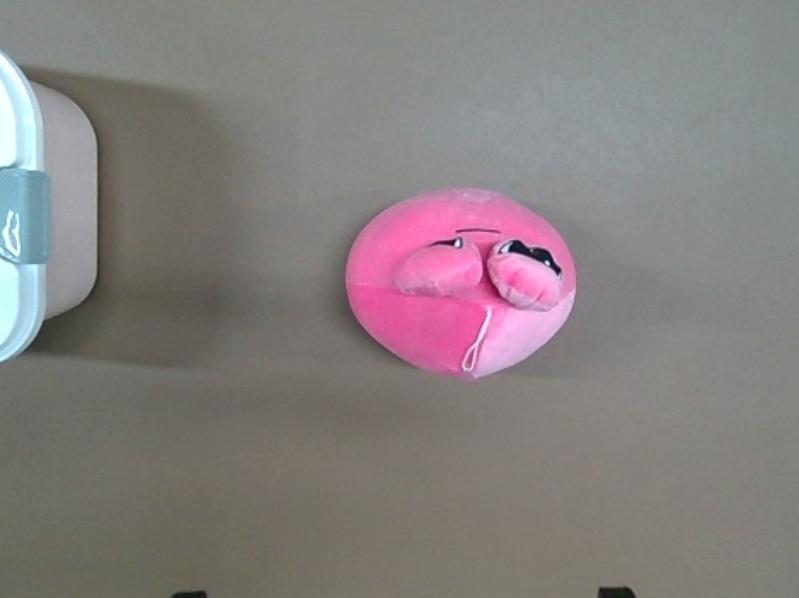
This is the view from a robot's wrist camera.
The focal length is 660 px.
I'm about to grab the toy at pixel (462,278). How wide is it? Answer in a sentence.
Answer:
The real-world width of the toy at pixel (462,278) is close to 6.7 inches.
